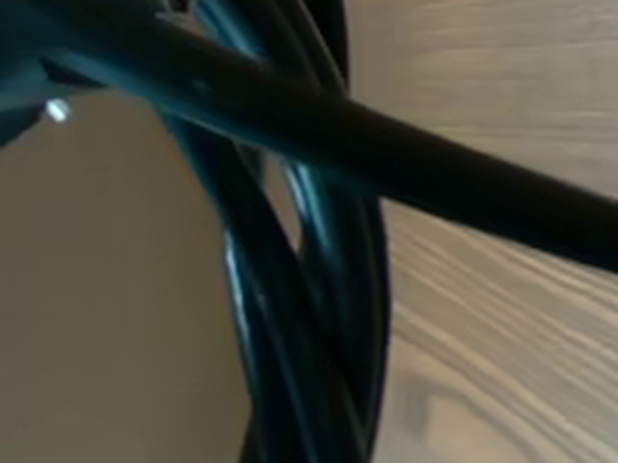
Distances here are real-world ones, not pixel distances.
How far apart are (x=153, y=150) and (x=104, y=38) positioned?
2.588ft

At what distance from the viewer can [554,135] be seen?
18.58 inches

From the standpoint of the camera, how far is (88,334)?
876mm

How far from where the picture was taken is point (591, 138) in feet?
1.453

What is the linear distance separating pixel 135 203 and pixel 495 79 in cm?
42.7

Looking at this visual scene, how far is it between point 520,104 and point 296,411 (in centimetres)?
41.4

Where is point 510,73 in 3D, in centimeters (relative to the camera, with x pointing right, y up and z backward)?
(10.2, 8.0, -50.5)

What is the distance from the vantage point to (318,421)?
4.13 inches

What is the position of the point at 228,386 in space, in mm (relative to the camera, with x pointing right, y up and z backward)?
(-67, -139, -928)

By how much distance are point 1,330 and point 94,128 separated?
0.564ft

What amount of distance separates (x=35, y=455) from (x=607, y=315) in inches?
22.59

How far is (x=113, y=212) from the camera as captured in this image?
0.869 metres

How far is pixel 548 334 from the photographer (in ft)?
1.589

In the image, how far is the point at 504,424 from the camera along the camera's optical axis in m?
0.529

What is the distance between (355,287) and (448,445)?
0.506 meters

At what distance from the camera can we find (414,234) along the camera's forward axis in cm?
61.6

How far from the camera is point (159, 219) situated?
88.3 centimetres

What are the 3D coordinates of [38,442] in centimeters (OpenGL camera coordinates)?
(-21.0, -17.2, -87.3)
